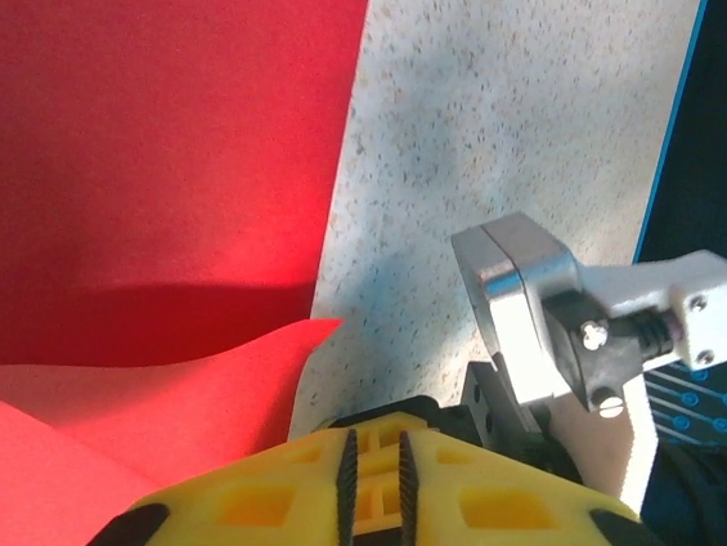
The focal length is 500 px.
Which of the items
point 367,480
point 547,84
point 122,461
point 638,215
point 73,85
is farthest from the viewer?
point 638,215

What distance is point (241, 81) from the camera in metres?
0.112

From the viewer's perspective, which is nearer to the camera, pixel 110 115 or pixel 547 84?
pixel 110 115

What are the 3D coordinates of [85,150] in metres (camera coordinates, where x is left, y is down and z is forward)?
(0.051, -0.023, 0.092)

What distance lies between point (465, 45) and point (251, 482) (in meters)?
0.162

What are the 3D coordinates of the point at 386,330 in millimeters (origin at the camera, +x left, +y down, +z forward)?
(-9, 22, 191)

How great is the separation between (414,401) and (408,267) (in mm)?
50

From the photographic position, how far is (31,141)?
8.6 cm

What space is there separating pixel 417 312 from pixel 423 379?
40 millimetres

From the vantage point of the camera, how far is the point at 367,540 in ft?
0.415

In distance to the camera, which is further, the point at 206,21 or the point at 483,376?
the point at 483,376

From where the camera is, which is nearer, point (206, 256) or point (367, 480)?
point (206, 256)

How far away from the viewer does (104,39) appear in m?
0.089

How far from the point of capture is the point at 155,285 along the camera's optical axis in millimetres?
111

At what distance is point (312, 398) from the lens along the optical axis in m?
0.168

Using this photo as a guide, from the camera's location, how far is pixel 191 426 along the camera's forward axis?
131mm

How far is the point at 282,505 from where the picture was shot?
0.226 feet

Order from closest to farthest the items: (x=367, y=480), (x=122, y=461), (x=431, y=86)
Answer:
(x=122, y=461) → (x=367, y=480) → (x=431, y=86)

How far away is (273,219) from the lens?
0.432ft

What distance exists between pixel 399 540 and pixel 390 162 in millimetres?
109

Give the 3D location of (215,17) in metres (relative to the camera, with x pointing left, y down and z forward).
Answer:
(0.031, -0.053, 0.103)

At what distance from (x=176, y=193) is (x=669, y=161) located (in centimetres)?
59.0
